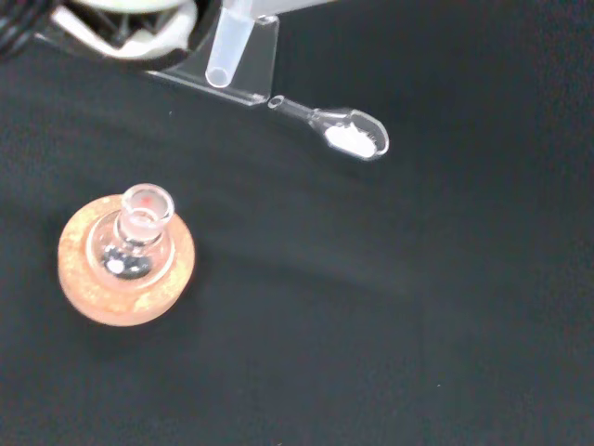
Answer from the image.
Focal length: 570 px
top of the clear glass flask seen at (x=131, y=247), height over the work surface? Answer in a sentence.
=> Its top is 0.090 m up.
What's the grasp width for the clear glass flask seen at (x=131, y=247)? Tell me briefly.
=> 0.047 m
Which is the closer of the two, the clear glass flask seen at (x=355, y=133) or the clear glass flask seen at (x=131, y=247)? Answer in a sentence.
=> That would be the clear glass flask seen at (x=131, y=247).
